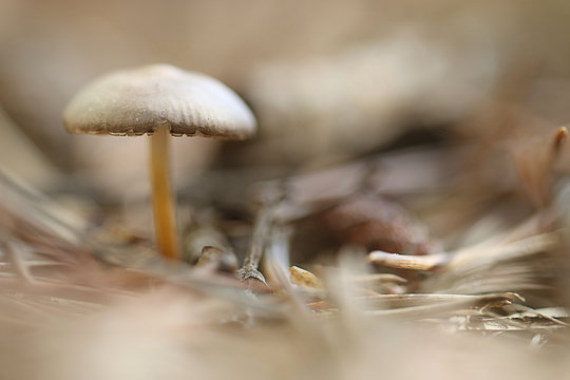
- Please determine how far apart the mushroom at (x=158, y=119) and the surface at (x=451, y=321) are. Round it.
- Approx. 3 centimeters
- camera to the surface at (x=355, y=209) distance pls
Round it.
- Approx. 8 centimeters
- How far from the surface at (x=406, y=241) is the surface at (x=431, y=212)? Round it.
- Approx. 2 centimeters
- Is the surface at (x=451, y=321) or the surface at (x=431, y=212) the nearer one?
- The surface at (x=451, y=321)
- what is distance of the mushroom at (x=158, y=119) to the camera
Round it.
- Approx. 7 centimeters
